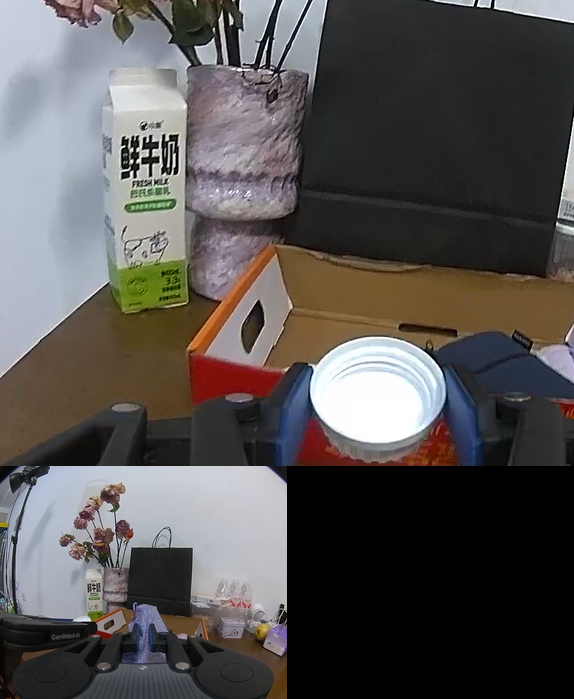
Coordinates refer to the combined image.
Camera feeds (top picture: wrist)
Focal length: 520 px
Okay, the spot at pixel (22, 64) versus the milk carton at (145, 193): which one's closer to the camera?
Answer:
The milk carton at (145, 193)
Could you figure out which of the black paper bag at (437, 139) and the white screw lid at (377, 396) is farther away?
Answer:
The black paper bag
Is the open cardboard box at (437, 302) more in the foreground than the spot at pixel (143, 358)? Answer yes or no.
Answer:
No
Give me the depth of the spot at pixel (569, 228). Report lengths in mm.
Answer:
465 mm
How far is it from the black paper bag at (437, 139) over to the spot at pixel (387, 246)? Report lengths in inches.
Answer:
4.5 in
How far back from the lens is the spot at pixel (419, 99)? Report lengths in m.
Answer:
0.465 m
